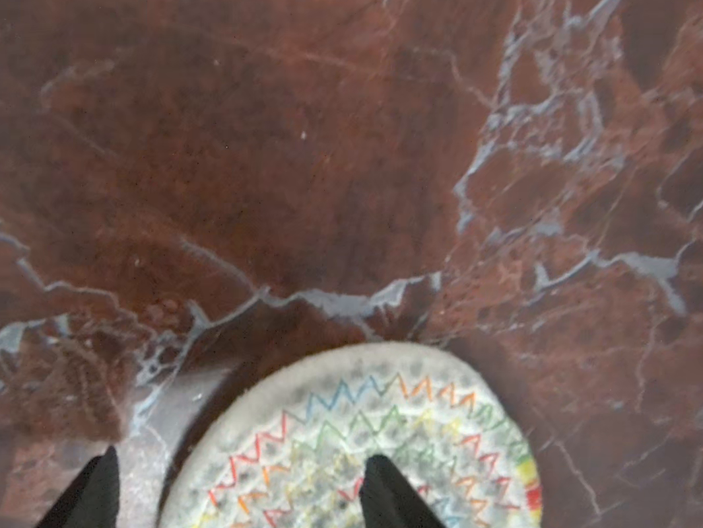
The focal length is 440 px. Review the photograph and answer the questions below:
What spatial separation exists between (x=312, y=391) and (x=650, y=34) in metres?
0.12

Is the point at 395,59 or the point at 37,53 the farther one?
the point at 395,59

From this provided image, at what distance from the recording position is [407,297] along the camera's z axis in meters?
0.12

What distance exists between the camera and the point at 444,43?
0.11m

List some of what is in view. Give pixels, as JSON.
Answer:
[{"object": "cream woven coaster", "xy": [350, 491]}]

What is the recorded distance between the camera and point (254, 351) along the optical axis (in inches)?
4.19

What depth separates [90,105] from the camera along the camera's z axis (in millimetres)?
79

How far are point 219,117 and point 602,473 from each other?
5.83 inches

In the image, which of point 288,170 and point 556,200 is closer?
point 288,170

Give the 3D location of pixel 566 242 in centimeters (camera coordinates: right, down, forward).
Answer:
(5.3, -0.6, 13.3)

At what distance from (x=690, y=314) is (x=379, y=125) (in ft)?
0.36

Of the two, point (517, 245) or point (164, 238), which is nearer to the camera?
point (164, 238)

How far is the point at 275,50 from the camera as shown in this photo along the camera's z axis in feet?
0.30

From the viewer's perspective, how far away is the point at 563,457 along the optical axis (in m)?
0.15

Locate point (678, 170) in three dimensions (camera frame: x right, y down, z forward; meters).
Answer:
(0.083, -0.024, 0.141)

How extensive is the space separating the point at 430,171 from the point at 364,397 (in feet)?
0.17

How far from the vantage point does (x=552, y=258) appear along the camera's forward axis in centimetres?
13.3

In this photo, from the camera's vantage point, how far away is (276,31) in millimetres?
91
